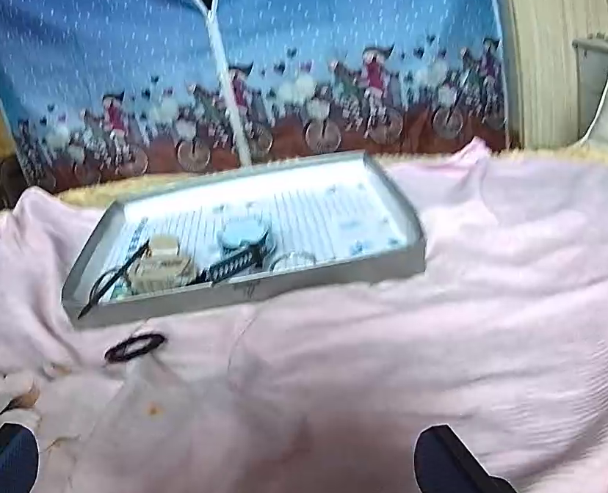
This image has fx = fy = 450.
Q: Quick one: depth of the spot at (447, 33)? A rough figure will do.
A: The spot at (447, 33) sits about 41 in away.
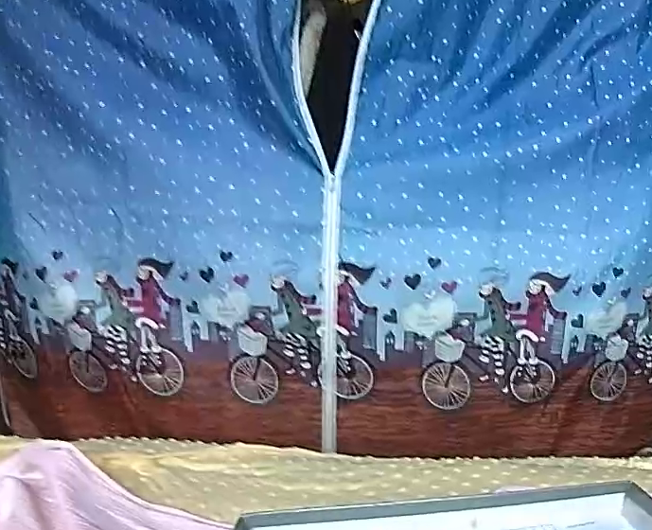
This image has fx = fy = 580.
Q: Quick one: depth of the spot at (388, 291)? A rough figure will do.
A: The spot at (388, 291) sits about 41 in away.
